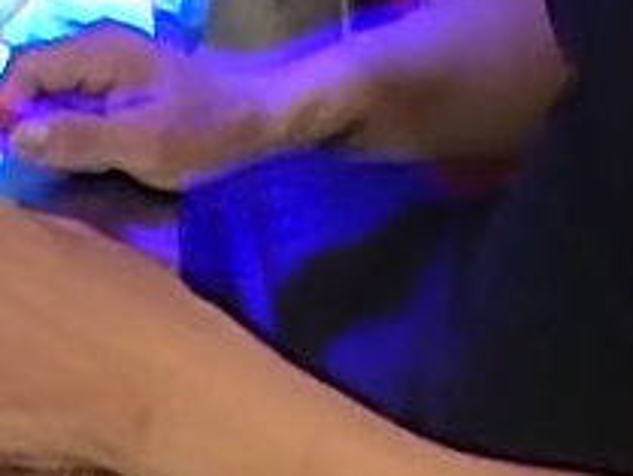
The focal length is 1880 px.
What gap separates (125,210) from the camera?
864mm

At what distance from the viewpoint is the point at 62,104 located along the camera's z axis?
2.730ft

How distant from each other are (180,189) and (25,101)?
0.086m

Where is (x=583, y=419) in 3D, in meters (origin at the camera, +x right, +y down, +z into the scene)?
(0.127, 0.087, 0.891)

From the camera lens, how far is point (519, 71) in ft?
3.152

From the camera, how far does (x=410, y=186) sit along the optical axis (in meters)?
0.981

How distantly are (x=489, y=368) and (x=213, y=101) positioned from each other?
181 mm

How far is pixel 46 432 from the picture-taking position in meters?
0.628

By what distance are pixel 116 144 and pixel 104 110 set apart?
1.9cm

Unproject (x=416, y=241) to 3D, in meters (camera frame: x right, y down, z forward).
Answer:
(0.055, 0.002, 1.030)

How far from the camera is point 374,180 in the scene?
37.97 inches

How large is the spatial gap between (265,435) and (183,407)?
29 mm

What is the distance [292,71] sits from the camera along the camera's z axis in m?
0.892

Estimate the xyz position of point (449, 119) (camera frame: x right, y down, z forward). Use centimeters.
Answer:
(6.7, -5.9, 94.0)

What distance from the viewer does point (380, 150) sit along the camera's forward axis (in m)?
0.939

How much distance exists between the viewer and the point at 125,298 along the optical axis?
2.065ft
